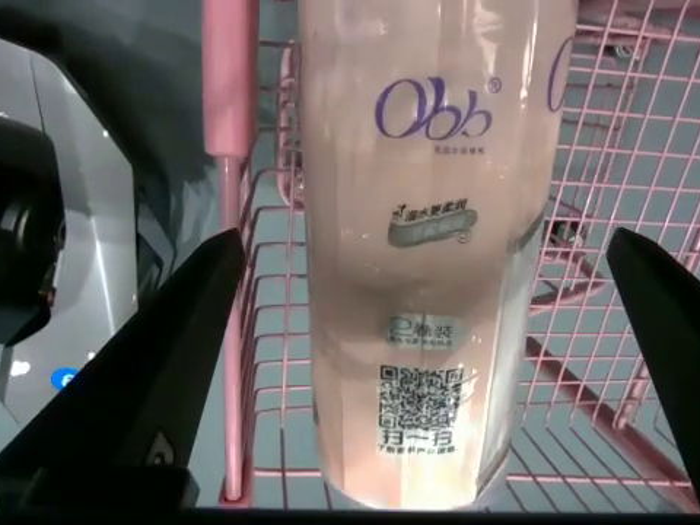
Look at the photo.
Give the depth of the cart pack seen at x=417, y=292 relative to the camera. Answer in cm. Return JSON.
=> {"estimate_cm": 13.6}
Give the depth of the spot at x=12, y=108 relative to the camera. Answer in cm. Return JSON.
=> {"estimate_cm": 59.1}
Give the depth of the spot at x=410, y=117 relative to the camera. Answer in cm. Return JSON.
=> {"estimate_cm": 11.6}
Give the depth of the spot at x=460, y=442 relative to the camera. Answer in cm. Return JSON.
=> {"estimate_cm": 16.1}
